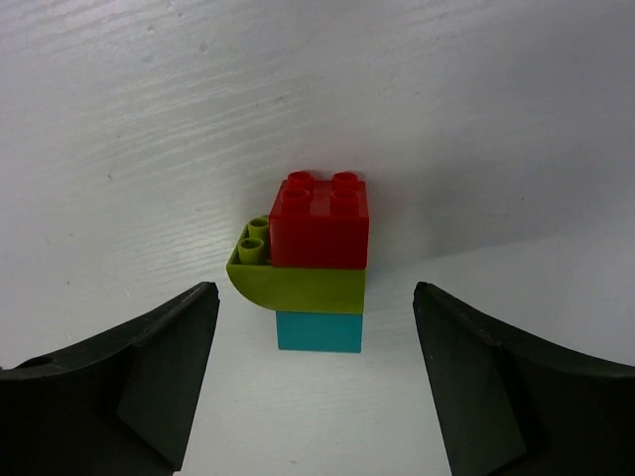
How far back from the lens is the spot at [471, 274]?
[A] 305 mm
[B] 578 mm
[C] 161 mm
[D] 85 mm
C
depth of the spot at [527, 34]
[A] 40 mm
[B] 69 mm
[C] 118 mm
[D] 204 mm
C
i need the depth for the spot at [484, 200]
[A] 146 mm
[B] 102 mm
A
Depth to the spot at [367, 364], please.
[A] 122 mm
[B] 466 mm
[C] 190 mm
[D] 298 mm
C
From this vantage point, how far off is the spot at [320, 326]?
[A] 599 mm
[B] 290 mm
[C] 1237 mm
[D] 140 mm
D
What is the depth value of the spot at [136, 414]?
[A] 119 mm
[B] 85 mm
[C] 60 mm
B
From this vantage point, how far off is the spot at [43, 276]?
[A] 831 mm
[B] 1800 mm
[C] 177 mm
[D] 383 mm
C
